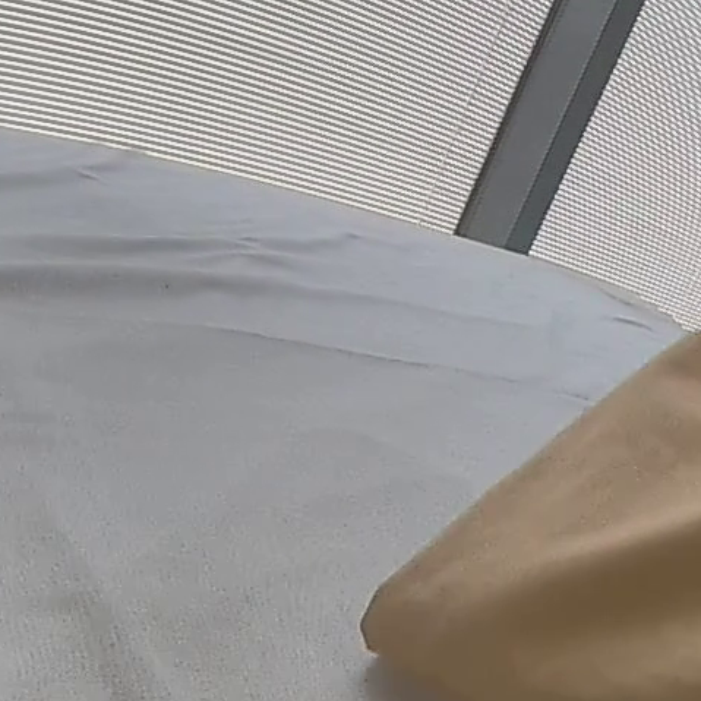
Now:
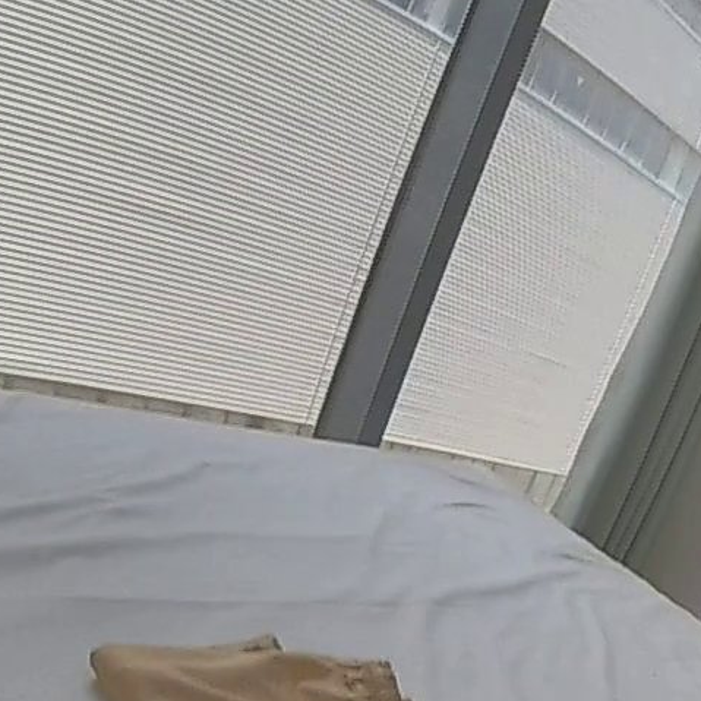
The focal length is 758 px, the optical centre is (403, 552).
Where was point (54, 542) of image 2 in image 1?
[190, 275]
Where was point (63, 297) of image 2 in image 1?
[186, 54]
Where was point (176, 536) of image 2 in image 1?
[332, 291]
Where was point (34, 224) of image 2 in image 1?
out of view
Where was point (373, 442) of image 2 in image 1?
[522, 249]
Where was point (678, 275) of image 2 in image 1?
out of view
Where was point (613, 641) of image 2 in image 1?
out of view
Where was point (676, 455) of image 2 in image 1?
out of view
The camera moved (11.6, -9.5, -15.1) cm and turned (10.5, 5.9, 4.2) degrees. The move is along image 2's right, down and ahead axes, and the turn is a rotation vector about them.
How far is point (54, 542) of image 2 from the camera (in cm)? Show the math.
Match in image 1: (190, 275)
Lens distortion: too large to triangulate
Depth by eye: about 76.7 cm
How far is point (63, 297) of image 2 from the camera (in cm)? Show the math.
Match in image 1: (186, 54)
Lens distortion: too large to triangulate
Depth by eye: about 129.1 cm
